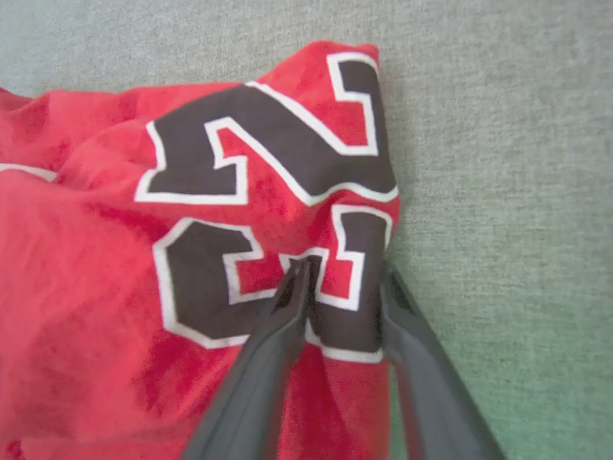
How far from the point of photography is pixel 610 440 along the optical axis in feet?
0.233

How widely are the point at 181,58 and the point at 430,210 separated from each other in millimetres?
122

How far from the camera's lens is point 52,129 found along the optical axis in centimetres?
14.0

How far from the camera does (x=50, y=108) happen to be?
0.143 m

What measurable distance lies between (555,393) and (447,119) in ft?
0.271

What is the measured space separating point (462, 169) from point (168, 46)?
0.135 metres

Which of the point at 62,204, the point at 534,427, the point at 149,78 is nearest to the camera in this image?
the point at 534,427

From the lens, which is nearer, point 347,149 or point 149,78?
point 347,149

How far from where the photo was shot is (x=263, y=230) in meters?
0.091

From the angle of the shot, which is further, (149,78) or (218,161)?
(149,78)

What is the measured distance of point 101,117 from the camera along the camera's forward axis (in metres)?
0.131

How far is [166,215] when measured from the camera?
0.091m

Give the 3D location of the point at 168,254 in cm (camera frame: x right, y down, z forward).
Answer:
(-3.6, 0.7, 8.9)

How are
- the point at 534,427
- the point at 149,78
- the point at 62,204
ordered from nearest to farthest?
the point at 534,427 → the point at 62,204 → the point at 149,78

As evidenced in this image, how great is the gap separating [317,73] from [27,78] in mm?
204

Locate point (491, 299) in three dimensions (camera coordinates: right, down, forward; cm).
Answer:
(5.2, 2.0, 8.3)

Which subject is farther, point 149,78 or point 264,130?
point 149,78

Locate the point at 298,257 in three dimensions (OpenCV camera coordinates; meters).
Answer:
(-0.002, 0.008, 0.095)

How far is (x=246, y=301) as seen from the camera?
0.095m

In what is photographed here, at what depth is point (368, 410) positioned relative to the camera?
8.5 centimetres

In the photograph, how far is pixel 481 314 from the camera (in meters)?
0.084

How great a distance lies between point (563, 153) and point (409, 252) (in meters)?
0.050

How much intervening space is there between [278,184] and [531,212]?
0.230ft
